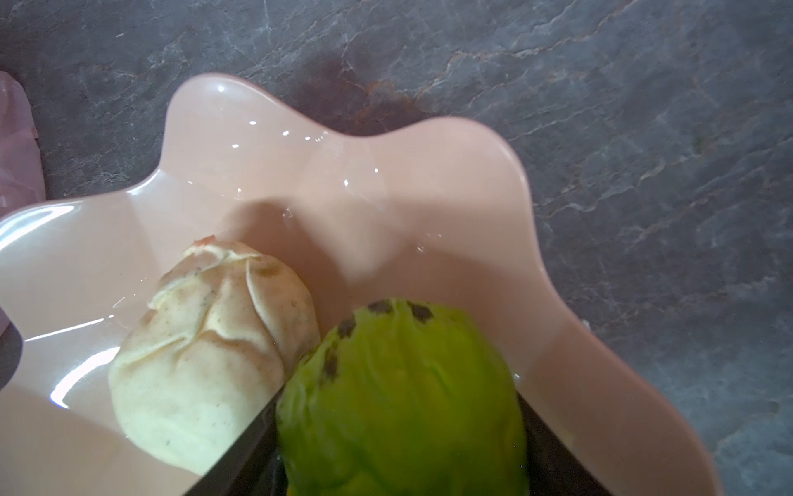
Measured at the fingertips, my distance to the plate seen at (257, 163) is 9.8 centimetres.
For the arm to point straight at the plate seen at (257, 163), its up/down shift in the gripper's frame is 6.2 centimetres up.
